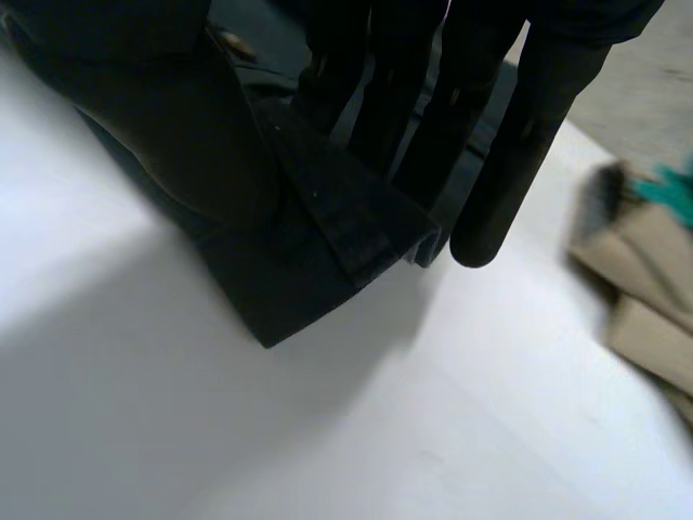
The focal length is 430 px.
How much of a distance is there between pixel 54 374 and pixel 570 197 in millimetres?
373

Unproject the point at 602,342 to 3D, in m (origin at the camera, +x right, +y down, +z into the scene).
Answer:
(0.140, 0.046, 0.227)

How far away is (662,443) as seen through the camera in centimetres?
19.8

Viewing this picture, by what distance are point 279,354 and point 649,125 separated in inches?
23.93

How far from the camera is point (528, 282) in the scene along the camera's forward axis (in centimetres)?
23.4

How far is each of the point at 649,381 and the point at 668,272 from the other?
5.9cm

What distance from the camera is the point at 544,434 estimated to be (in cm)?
16.5

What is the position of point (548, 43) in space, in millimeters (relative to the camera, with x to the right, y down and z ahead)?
(50, -52, 103)

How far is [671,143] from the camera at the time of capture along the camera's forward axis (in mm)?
534

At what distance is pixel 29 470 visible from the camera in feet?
0.283

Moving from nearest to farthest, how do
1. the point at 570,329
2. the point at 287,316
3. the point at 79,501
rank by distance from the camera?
the point at 79,501 → the point at 287,316 → the point at 570,329

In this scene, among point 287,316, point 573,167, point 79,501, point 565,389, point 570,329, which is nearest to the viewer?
point 79,501

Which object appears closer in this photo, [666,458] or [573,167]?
[666,458]

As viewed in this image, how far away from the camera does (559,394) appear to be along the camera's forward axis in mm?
185

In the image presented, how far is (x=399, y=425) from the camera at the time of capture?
13.6cm

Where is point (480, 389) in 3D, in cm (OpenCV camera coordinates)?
(5.3, 5.1, 16.4)

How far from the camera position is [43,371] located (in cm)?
9.8

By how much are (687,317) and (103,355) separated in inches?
10.42

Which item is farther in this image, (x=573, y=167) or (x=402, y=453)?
(x=573, y=167)

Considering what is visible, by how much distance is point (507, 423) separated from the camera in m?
0.160

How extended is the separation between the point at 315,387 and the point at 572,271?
20.8cm

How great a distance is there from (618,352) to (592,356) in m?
0.020

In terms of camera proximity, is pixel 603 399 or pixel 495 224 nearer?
pixel 495 224
